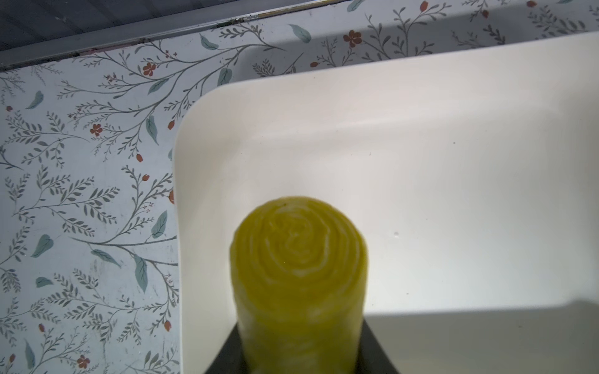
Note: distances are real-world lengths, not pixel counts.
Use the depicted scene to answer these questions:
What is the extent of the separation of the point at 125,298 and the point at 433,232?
13.22 inches

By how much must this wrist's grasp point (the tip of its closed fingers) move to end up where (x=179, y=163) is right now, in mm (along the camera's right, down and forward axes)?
(-94, -68, 70)

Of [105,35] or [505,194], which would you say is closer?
[505,194]

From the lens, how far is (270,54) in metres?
0.237

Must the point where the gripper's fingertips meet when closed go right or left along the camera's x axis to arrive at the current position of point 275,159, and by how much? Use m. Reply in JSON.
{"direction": "left", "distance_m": 0.025}

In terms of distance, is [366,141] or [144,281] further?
[144,281]

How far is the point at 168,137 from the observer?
0.795ft

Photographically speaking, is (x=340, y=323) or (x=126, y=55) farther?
(x=126, y=55)

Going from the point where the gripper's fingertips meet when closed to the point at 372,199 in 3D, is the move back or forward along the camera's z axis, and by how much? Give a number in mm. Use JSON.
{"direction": "forward", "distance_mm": 113}

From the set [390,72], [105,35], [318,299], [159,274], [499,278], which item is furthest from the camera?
[105,35]

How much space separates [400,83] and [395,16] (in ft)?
0.372

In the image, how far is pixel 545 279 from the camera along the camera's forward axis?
0.631 feet

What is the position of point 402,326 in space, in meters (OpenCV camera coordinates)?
(0.099, 0.126, 0.201)

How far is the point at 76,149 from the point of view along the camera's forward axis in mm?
251

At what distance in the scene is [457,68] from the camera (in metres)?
0.155

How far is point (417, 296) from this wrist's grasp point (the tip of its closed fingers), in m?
0.162

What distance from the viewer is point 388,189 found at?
20.8 centimetres

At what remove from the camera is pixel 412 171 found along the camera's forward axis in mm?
207

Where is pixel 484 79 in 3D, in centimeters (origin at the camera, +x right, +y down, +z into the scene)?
(15.4, -8.4, 17.3)

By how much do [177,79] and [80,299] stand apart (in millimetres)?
261

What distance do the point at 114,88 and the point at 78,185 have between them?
0.382ft

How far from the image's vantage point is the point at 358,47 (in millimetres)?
228

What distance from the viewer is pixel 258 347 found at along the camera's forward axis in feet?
0.213

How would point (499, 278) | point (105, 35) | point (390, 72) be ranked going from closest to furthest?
1. point (390, 72)
2. point (499, 278)
3. point (105, 35)

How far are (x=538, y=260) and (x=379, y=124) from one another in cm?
18.7

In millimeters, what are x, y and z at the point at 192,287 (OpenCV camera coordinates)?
(-87, 77, 171)

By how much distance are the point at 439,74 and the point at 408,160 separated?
73mm
